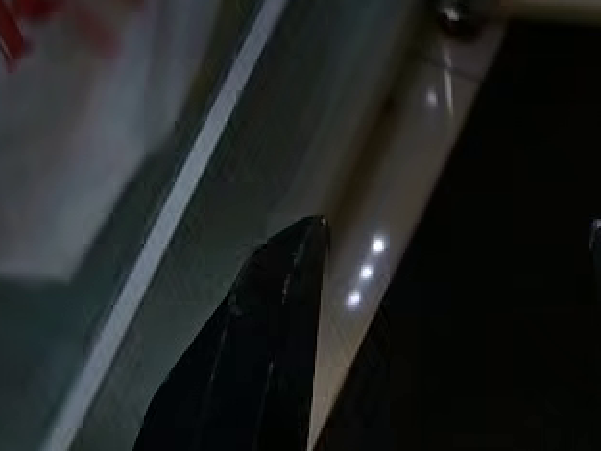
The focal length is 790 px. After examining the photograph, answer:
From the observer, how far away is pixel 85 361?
1.226 ft

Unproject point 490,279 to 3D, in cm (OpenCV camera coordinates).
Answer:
(14.6, 4.1, 59.1)

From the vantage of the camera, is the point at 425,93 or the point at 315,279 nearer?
the point at 315,279

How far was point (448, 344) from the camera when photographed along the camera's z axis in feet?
1.938

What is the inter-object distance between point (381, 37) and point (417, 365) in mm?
247

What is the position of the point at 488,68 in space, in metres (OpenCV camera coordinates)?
(0.153, -0.128, 0.615)

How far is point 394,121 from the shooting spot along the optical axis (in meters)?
0.626

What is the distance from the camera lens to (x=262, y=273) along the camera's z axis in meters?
0.092

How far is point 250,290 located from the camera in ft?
0.294

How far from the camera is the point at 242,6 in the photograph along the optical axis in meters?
0.387

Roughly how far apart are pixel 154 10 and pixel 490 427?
0.388m

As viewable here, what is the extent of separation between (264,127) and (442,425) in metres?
0.285

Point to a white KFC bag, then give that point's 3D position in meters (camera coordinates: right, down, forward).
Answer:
(4,56), at (-0.112, -0.065, 0.308)

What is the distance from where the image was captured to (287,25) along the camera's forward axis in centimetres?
39.0

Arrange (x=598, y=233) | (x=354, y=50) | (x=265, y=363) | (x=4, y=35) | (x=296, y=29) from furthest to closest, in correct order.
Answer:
(x=354, y=50)
(x=296, y=29)
(x=4, y=35)
(x=598, y=233)
(x=265, y=363)

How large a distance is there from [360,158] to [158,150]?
271mm

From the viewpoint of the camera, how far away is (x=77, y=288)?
15.01 inches
